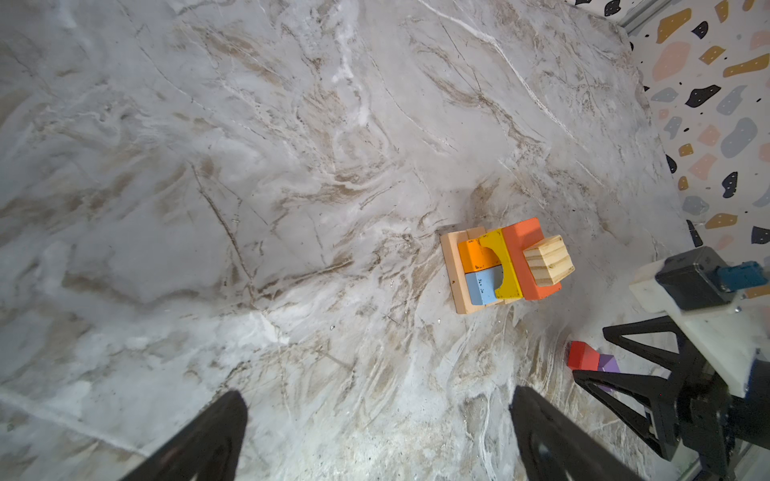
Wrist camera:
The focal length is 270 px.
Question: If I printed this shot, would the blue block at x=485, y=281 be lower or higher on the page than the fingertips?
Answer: higher

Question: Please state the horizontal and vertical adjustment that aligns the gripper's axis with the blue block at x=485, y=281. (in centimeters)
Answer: 9.8 cm to the right / 4.8 cm down

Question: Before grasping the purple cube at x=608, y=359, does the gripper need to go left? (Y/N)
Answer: N

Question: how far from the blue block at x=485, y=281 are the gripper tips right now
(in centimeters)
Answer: 18.7 cm

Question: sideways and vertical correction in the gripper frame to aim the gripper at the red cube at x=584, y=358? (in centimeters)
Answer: 23.3 cm to the right / 15.1 cm down

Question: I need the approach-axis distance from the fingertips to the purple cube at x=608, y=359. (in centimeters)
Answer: 17.5 cm

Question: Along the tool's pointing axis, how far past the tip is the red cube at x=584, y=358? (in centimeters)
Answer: 16.3 cm

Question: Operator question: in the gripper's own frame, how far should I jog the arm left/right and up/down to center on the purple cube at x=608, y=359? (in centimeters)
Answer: 27.6 cm to the right / 16.8 cm down

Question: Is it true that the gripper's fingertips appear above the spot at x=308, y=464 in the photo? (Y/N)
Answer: Y

